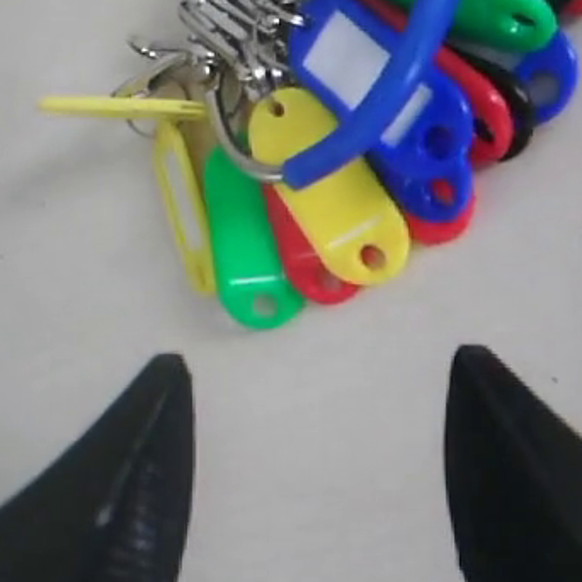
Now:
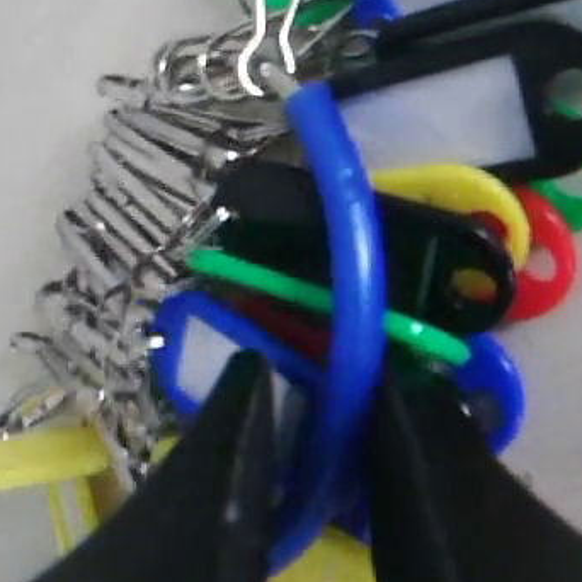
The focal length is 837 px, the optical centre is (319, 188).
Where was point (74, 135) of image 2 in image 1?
out of view
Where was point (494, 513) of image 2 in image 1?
on the gripper
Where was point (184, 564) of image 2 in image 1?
on the gripper
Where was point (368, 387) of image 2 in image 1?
on the gripper
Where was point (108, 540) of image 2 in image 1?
on the gripper
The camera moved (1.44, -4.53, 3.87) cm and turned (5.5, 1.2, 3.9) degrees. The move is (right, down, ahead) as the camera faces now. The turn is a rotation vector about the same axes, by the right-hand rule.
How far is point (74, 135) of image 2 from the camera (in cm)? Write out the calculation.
Match in image 1: out of view, so can't triangulate
Depth ≈ 19.2 cm
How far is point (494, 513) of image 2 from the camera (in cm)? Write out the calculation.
Match in image 1: it moves with the camera, so can't triangulate
Depth ≈ 7.7 cm
